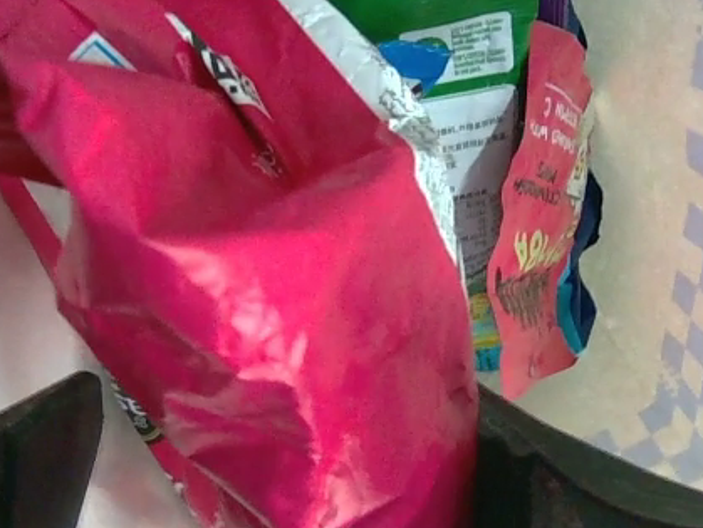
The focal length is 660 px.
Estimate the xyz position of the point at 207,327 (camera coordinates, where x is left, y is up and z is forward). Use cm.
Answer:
(1.7, -0.7, 7.5)

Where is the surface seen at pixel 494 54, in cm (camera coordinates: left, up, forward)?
(-3.7, 5.4, 17.7)

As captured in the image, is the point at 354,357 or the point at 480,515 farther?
the point at 480,515

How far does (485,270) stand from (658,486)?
120mm

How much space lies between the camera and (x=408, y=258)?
9.6 centimetres

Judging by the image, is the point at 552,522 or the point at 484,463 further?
the point at 484,463

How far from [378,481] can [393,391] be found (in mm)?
13

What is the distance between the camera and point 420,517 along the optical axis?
9.9 cm

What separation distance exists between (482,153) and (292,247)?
0.119 m

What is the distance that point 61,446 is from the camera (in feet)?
0.390

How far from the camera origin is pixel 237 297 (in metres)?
0.076

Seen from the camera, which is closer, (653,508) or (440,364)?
(653,508)

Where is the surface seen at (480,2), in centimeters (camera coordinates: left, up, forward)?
(-3.2, 6.6, 17.4)

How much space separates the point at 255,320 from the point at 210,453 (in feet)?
0.079

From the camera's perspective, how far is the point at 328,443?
84 millimetres

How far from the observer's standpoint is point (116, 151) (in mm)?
78

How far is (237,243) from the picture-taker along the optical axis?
0.252 feet

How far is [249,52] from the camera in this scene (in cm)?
11.7

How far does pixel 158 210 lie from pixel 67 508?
0.078 meters

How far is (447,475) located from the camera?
0.338 ft
